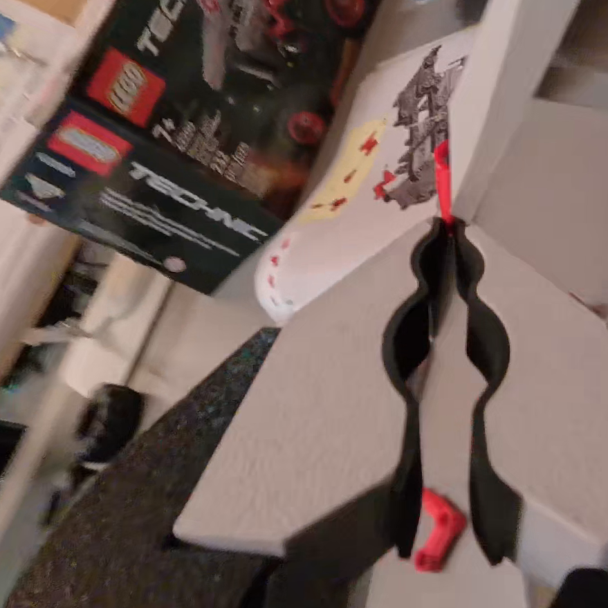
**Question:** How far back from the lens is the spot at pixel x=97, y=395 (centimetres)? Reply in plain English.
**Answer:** Along the camera's viewing axis, the spot at pixel x=97, y=395 is 45.7 cm out.

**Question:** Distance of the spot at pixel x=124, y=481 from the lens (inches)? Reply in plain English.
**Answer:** In this image, the depth of the spot at pixel x=124, y=481 is roughly 3.1 in.

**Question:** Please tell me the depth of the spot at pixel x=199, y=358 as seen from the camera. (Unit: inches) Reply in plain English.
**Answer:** From the viewpoint of this photo, the spot at pixel x=199, y=358 is 16.2 in away.

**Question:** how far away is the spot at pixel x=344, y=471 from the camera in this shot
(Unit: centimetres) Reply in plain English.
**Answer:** Relative to the camera, the spot at pixel x=344, y=471 sits at a depth of 7.4 cm.

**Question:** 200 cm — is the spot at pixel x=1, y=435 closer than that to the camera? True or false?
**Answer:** true

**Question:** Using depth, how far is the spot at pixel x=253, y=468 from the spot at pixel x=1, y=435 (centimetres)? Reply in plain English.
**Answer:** Measured in 3D, the distance from the spot at pixel x=253, y=468 to the spot at pixel x=1, y=435 is 91.4 cm.

